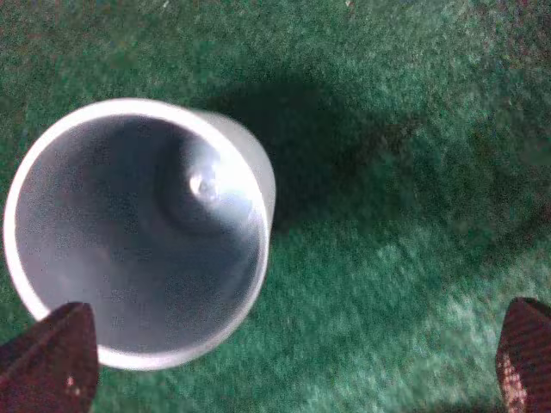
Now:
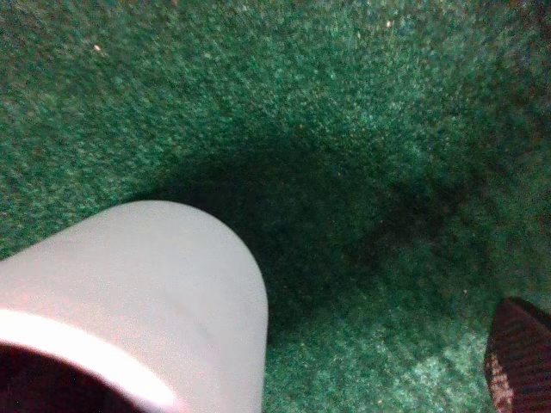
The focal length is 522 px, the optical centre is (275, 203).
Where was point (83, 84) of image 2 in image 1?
[153, 31]
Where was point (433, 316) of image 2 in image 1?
[392, 210]
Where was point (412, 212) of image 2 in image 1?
[380, 133]
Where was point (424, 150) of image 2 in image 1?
[391, 88]
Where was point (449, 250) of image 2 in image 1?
[406, 162]
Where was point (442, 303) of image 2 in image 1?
[398, 200]
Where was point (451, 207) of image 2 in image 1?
[408, 131]
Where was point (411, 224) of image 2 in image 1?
[379, 142]
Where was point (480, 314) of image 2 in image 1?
[426, 210]
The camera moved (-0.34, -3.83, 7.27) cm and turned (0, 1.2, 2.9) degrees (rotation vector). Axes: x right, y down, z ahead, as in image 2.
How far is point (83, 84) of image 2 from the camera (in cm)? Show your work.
In image 1: (153, 31)
Lens distortion: small
With the camera's turn undone = (153, 31) rotated by (0, -1.2, -2.9) degrees = (133, 37)
Parallax in x = 133 − 83 = 50 px
Pixels from centre = 133 − 275 = -142 px
Depth = (focal length × move right − pixels from centre × move ahead) / parallax = (522 × (-0.34) − (-142) × 7.27) / 50 = (-177.48 − (-1032.34)) / 50 = 854.86 / 50 = 17.1 cm
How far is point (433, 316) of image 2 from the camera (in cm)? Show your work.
In image 1: (392, 210)
Lens distortion: small
With the camera's turn undone = (392, 210) rotated by (0, -1.2, -2.9) degrees = (381, 204)
Parallax in y = 204 − 316 = -112 px
Pixels from centre = 204 − 203 = 1 px
Depth = (focal length × move down − pixels from centre × move ahead) / parallax = (522 × (-3.83) − 1 × 7.27) / (-112) = (-1999.26 − 7.27) / (-112) = -2006.53 / (-112) = 17.9 cm
